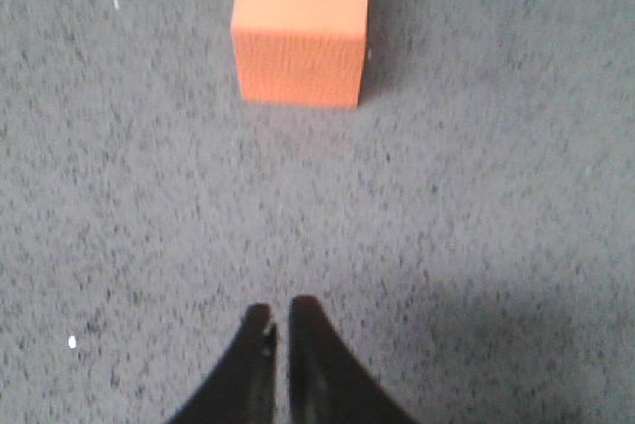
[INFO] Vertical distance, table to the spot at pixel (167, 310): 0.0 cm
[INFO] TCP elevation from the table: 14.3 cm
